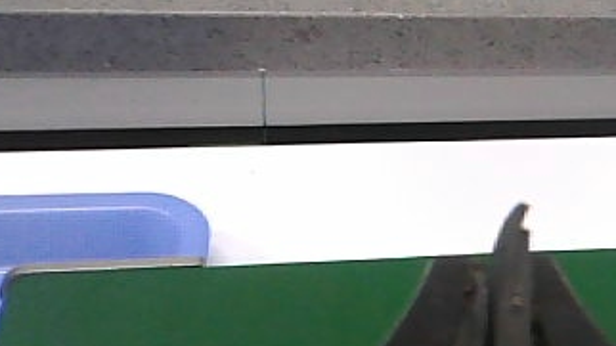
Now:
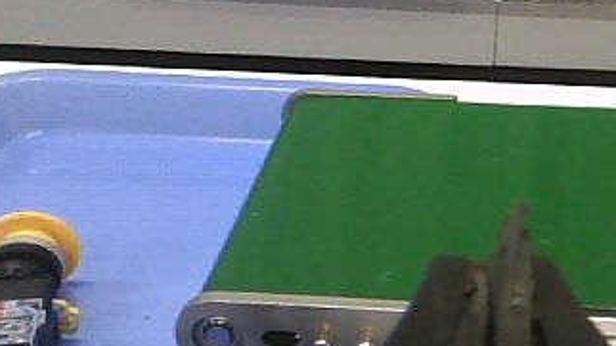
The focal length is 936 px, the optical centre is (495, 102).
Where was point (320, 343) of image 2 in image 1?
out of view
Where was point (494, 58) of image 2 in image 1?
[264, 118]
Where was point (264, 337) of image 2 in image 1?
out of view
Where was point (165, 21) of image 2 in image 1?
out of view
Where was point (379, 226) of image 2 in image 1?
out of view
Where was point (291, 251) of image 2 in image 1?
out of view
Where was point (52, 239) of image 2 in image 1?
out of view
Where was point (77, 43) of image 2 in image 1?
out of view
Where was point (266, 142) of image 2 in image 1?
out of view
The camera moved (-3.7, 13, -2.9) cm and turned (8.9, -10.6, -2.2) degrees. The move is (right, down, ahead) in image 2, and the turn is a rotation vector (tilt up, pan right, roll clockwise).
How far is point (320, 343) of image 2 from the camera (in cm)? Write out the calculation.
In image 1: out of view, so can't triangulate
Depth: about 29.6 cm
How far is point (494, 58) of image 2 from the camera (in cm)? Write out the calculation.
In image 1: (264, 118)
Lens distortion: small
Without the rotation = (264, 118) rotated by (-8.9, 10.6, 2.2) degrees = (437, 257)
Parallax in y = 257 - 58 = 199 px
Pixels from centre = 257 - 102 = 155 px
Depth = (focal length * move down - pixels from centre * move ahead) / parallax = (936 * 13 - 155 * (-2.9)) / 199 = (12168 - (-449.5)) / 199 = 12617.5 / 199 = 63.4 cm
